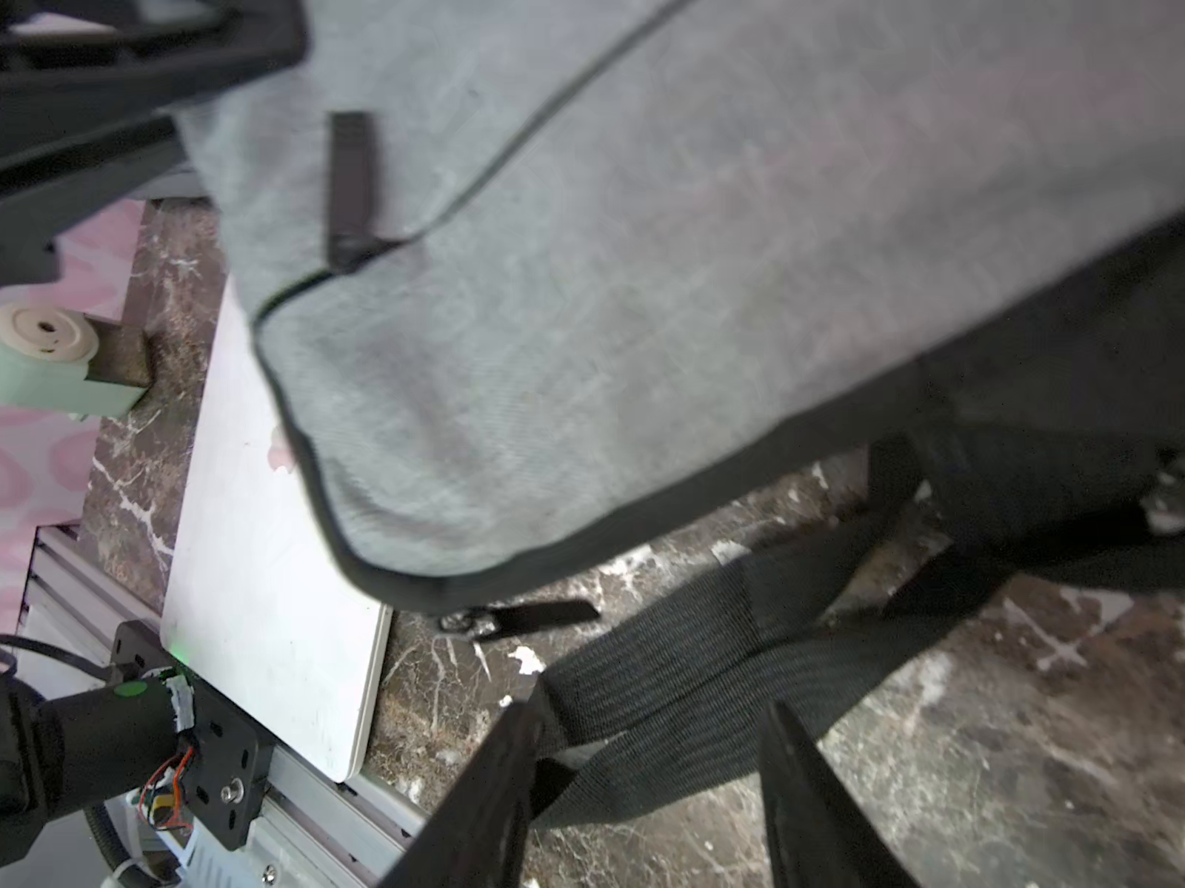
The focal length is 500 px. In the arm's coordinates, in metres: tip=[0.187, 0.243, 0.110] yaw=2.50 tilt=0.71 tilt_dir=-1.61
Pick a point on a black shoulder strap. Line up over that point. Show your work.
Black shoulder strap: at (703, 667)
Going straight down, the gripper lands at: (759, 623)
Offset right in the image ~ -0.022 m
Offset up in the image ~ -0.018 m
Image right, in the arm's axes = (cos(yaw), sin(yaw)) = (cos(2.50), sin(2.50)) = (-0.801, 0.598)
Image up, in the arm's axes = (-sin(yaw), cos(yaw)) = (-0.598, -0.801)
Move = offset right * image right + offset up * image up = -0.022 * (-0.801, 0.598) + (-0.018) * (-0.598, -0.801) = (0.028, 0.001) m
New position = tip + move = (0.187, 0.243) + (0.028, 0.001) = (0.215, 0.244) m
Distance to move = sqrt(0.028**2 + 0.001**2) = 0.028 m
Lined up before the move (within 0.02 m)? 0.028 >= 0.02, so no
